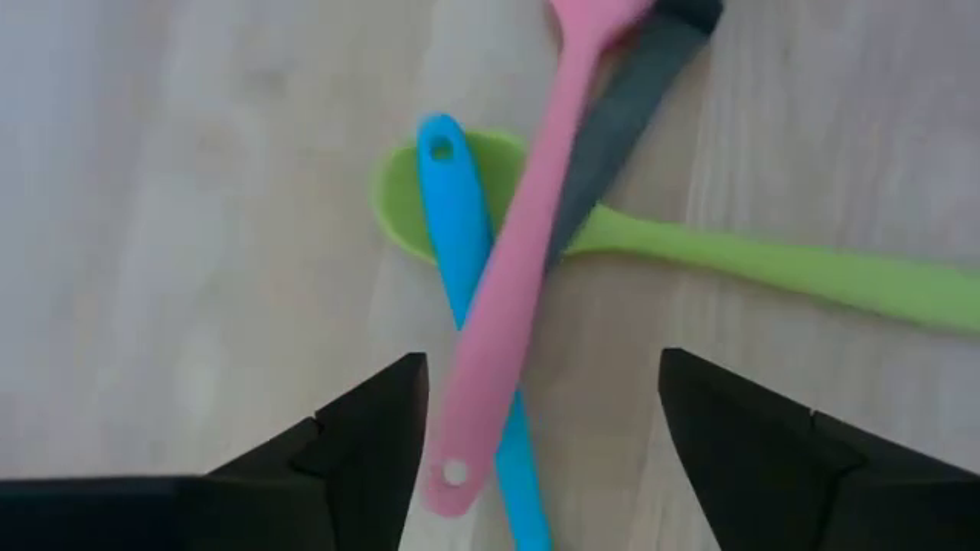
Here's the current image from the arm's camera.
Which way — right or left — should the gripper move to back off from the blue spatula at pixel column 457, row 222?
Right
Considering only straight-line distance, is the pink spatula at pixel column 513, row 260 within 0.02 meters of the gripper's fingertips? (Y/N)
N
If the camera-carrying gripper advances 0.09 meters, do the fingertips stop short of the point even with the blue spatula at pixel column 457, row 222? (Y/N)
N
